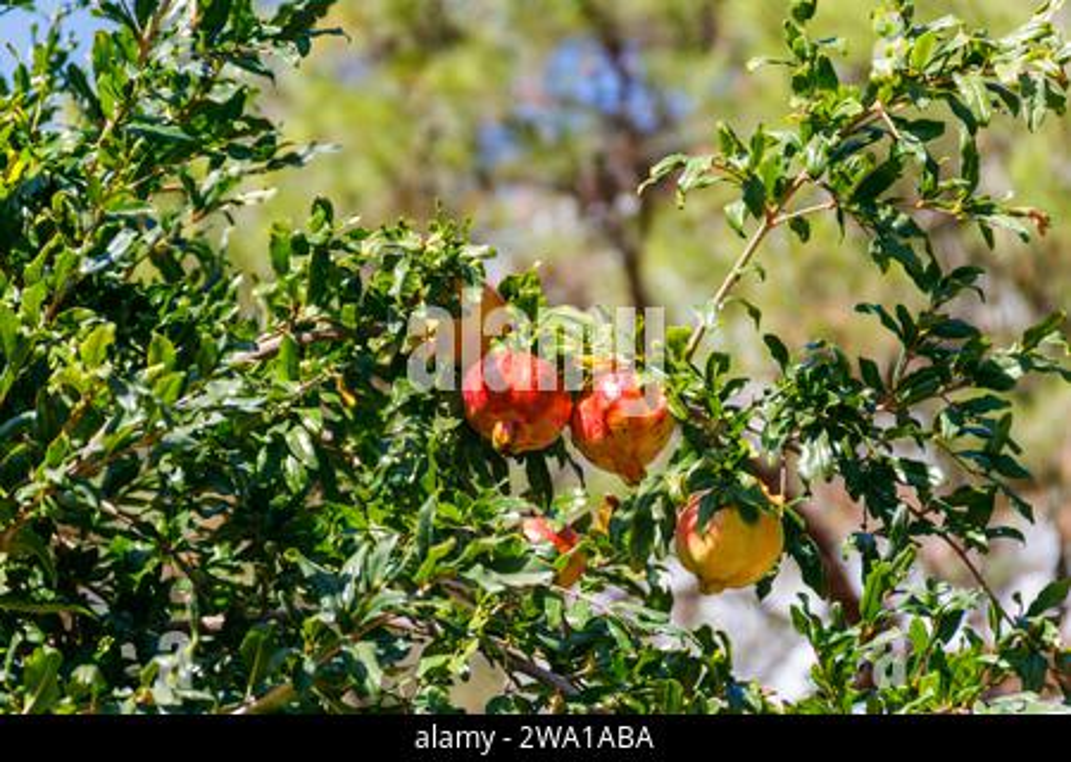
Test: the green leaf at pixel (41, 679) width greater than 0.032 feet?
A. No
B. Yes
B
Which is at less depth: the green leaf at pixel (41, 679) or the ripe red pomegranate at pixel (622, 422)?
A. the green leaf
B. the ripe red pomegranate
A
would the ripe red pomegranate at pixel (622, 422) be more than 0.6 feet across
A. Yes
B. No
B
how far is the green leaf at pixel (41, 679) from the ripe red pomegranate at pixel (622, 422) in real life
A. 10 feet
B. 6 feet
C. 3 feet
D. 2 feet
D
